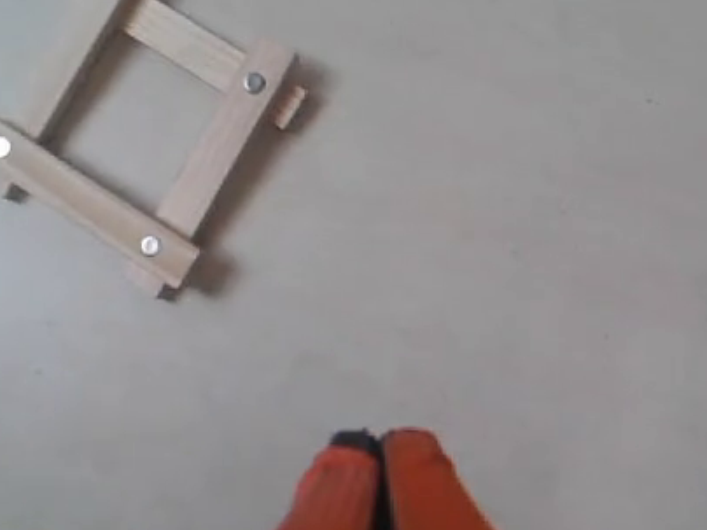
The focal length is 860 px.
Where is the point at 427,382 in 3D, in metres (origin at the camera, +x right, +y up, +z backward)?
(0.028, -0.045, -0.328)

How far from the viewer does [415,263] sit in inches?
13.23

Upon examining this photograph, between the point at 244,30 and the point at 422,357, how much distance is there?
15.4 centimetres

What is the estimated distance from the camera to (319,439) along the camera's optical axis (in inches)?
13.05

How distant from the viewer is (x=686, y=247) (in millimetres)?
320

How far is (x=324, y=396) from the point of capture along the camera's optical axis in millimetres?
334

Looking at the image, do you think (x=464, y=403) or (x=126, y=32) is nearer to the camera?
(x=464, y=403)

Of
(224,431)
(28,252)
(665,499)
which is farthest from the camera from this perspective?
(28,252)

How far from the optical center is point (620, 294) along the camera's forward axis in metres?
0.32

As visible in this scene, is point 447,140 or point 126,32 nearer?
point 447,140

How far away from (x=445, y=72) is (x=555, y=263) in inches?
3.49

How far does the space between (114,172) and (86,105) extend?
0.105 feet

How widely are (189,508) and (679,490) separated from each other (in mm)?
183

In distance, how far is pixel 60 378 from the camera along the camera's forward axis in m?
0.35

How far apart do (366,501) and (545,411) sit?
0.779ft

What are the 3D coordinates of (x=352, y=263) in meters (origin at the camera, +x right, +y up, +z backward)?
(0.000, 0.001, -0.340)

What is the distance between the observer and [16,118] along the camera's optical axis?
366mm

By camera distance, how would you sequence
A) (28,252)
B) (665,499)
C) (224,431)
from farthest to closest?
(28,252)
(224,431)
(665,499)

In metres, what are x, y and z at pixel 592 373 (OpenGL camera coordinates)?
(0.089, -0.041, -0.319)

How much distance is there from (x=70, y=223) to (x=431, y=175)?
0.15 meters

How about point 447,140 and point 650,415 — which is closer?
point 650,415

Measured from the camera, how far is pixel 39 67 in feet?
1.18

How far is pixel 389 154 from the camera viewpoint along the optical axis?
0.34m
